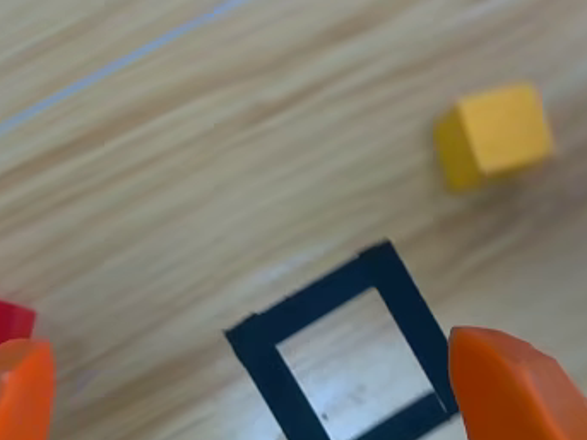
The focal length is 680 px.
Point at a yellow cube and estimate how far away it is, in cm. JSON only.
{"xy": [493, 136], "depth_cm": 33.0}
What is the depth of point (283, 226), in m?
0.361
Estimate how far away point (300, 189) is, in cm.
36.3
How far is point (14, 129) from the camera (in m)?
0.358
